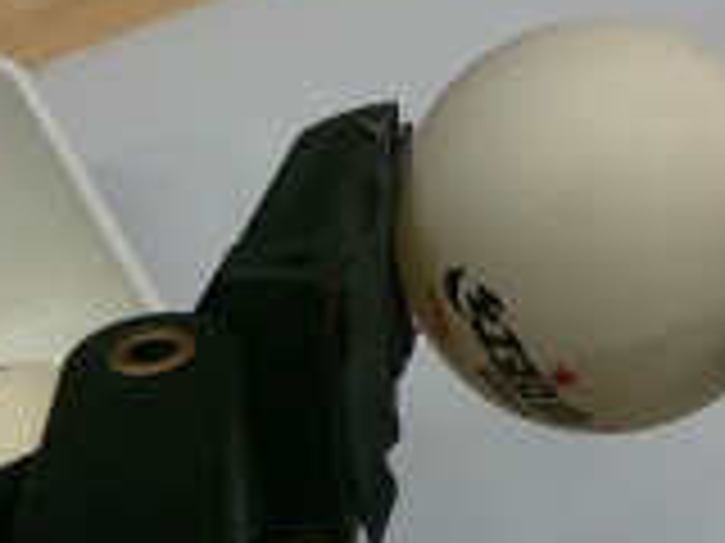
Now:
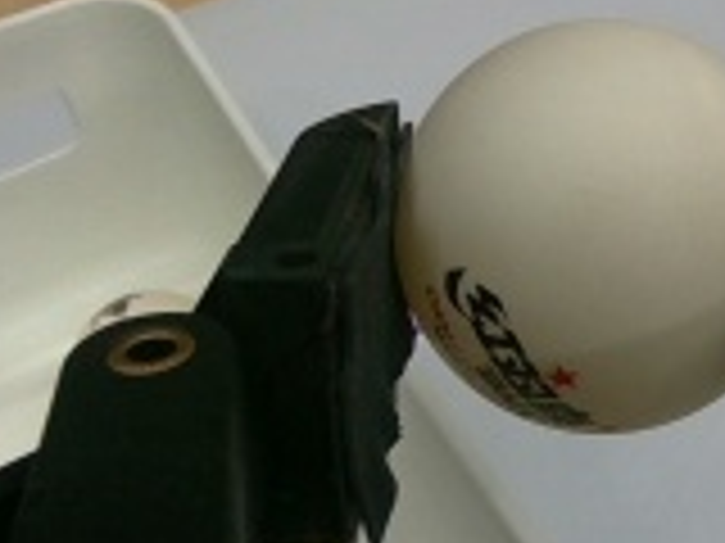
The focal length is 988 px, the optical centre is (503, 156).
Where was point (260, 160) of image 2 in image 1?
[109, 234]
